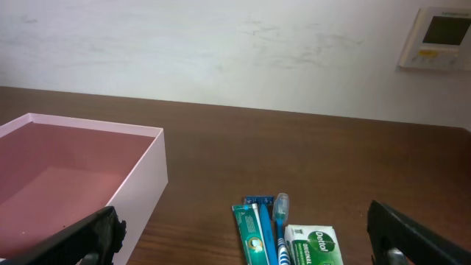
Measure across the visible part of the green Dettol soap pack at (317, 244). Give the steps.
Physical size ≈ 5.2 cm
Edge pixels: (287, 244), (338, 244)
Apparent size = 338 − 287 = 51 px
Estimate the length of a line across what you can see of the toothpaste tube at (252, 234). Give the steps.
Physical size ≈ 2.3 cm
Edge pixels: (241, 237), (261, 233)
Apparent size = √((261 − 241)² + (237 − 233)²) = 20 px
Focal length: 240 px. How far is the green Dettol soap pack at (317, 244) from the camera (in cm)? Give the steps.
Distance = focal length × physical size / apparent size = 240 × 5.2 / 51 = 24.5 cm
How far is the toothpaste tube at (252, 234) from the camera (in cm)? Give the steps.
Distance = focal length × physical size / apparent size = 240 × 2.3 / 20 = 27.6 cm
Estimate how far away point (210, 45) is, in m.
0.568
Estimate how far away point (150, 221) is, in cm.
29.4
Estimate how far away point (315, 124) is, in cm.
58.0
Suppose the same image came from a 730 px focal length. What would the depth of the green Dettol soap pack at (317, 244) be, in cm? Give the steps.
Distance = focal length × physical size / apparent size = 730 × 5.2 / 51 = 74.4 cm
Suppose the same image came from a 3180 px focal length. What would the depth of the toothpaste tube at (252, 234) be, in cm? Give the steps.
Distance = focal length × physical size / apparent size = 3180 × 2.3 / 20 = 365.7 cm
